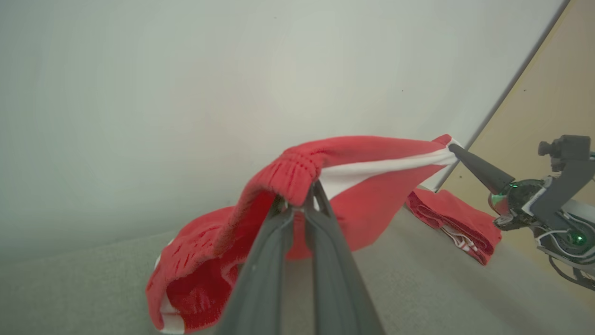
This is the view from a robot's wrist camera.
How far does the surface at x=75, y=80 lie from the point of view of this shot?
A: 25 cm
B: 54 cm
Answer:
A
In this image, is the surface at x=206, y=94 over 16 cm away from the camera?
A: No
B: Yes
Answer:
B
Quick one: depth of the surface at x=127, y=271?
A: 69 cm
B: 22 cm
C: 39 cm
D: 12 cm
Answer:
B
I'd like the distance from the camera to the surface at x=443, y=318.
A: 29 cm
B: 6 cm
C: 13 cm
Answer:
A
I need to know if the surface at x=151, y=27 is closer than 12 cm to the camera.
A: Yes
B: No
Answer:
B
